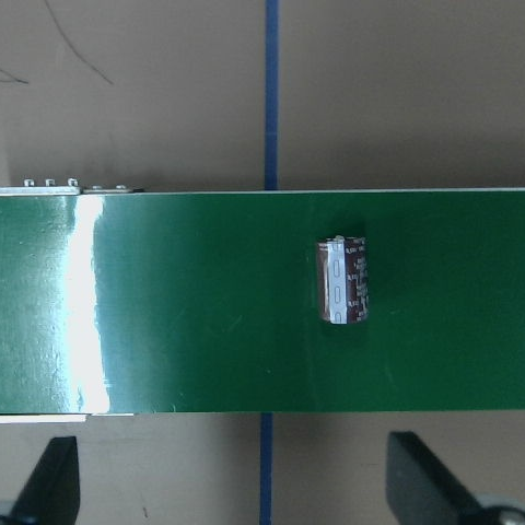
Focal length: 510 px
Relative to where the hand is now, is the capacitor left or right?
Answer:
Right.
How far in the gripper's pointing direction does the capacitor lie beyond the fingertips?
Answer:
Roughly 0.164 metres.
